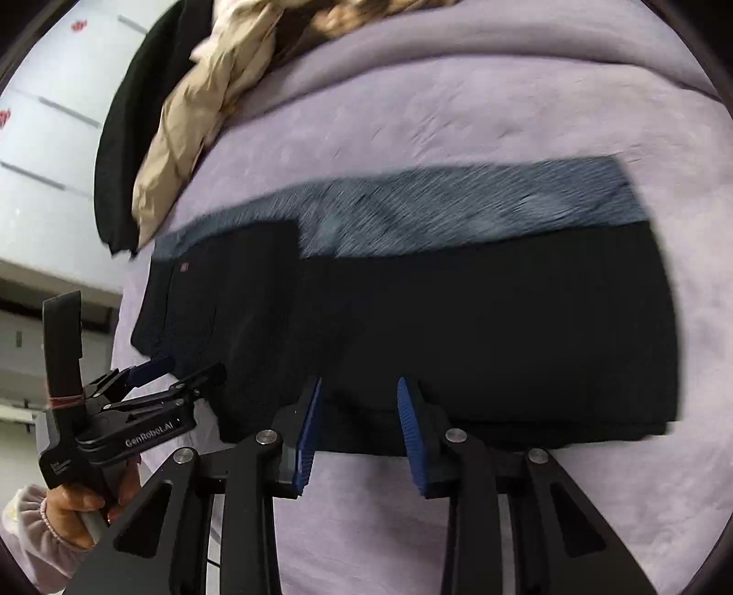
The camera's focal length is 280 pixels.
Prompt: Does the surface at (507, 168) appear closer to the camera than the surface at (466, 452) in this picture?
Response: no

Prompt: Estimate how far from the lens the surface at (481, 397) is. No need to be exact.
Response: I'd say 13 centimeters.

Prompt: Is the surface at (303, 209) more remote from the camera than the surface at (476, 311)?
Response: yes

